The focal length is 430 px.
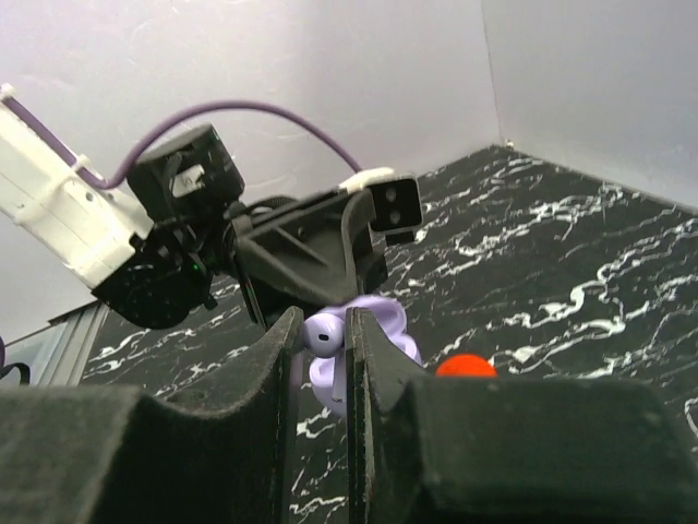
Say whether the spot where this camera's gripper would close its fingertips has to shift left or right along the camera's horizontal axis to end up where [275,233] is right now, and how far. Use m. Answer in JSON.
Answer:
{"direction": "left", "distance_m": 0.035}

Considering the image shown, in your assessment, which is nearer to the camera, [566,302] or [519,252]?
[566,302]

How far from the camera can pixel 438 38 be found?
672 millimetres

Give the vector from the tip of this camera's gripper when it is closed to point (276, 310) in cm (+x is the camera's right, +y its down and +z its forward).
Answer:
(-3.6, 1.0, 10.8)

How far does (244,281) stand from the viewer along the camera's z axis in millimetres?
257

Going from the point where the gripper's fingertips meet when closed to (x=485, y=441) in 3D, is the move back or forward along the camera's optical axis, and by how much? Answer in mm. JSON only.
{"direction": "back", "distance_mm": 117}

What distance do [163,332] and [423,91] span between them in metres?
0.54

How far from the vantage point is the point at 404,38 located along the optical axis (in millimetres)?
658

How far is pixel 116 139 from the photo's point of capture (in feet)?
1.99

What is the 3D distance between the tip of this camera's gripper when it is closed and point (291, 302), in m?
0.11

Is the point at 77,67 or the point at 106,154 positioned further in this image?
the point at 106,154

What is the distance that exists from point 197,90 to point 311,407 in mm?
477

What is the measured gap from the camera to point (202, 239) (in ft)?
1.08

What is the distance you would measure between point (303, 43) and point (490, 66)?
1.039 ft

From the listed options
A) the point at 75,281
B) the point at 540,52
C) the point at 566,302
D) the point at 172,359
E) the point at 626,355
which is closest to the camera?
the point at 626,355

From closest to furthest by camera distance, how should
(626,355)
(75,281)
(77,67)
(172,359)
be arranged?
(626,355) < (172,359) < (77,67) < (75,281)

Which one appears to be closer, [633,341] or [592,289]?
[633,341]

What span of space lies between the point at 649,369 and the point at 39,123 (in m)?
0.47

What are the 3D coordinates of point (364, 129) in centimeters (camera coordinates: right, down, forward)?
(2.5, -22.4, 70.1)

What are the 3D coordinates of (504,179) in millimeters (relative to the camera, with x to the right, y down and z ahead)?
(227, -127, 628)

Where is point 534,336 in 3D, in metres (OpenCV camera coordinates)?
(0.161, 0.061, 0.371)

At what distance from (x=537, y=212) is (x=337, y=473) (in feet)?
1.28

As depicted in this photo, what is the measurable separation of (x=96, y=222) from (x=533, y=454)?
335 millimetres

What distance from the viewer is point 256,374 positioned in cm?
8.5

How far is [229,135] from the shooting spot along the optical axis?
2.124ft

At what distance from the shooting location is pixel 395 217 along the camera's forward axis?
32.9 cm

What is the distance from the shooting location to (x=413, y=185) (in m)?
0.32
